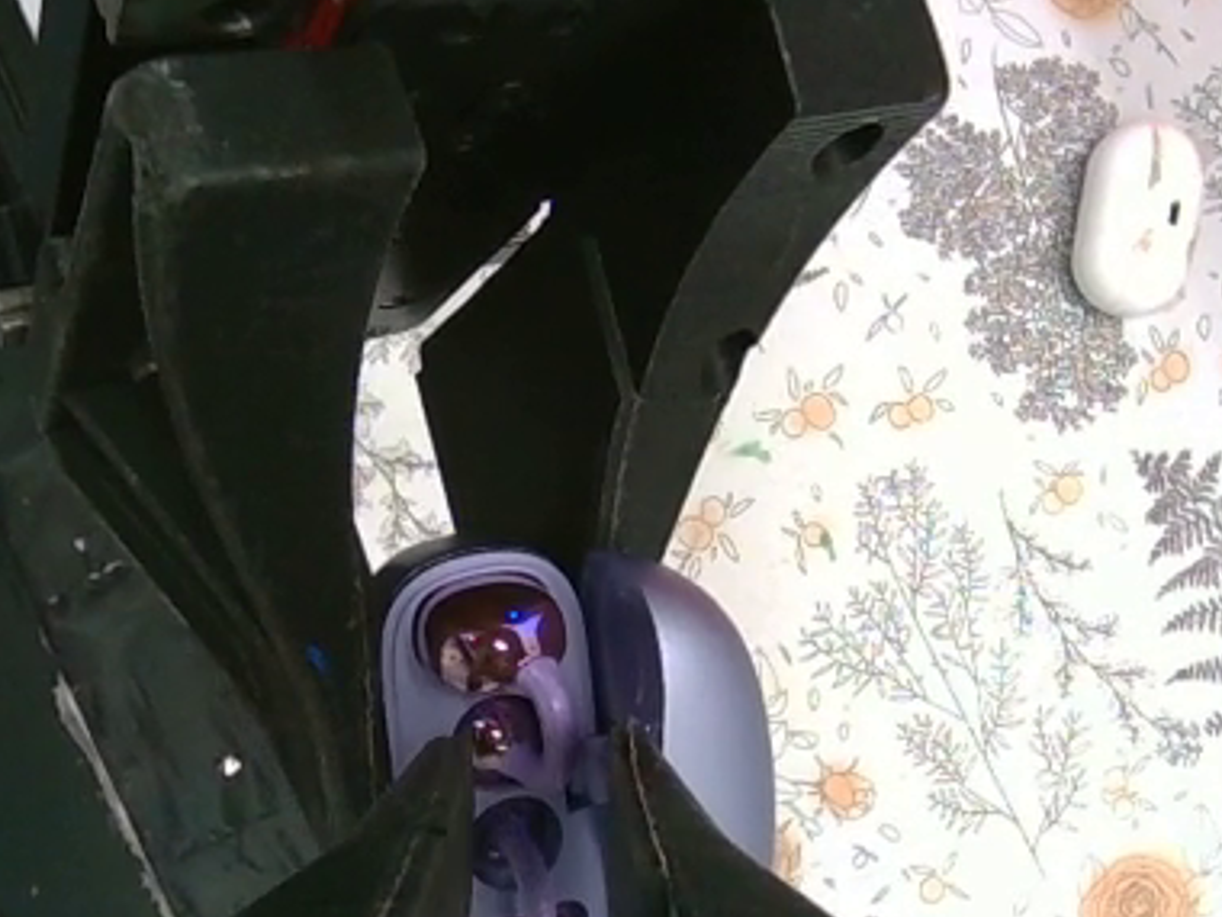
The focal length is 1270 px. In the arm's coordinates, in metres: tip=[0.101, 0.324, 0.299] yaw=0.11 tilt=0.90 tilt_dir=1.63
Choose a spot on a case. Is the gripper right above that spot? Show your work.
Case: pixel (686, 715)
Where the gripper would land: (533, 751)
Offset right in the image ≈ 0.017 m
Offset up in the image ≈ 0.005 m
Image right, in the arm's axes = (cos(yaw), sin(yaw)) = (cos(0.11), sin(0.11)) = (0.994, 0.110)
Image up, in the arm's axes = (-sin(yaw), cos(yaw)) = (-0.110, 0.994)
Move = offset right × image right + offset up × image up = 0.017 × (0.994, 0.110) + 0.005 × (-0.110, 0.994) = (0.016, 0.007) m
Goal = tip + move = (0.101, 0.324) + (0.016, 0.007) = (0.117, 0.331) m
Distance to move = √(0.016² + 0.007²) = 0.017 m
Lined up (within 0.02 m)? 0.017 < 0.02, so yes
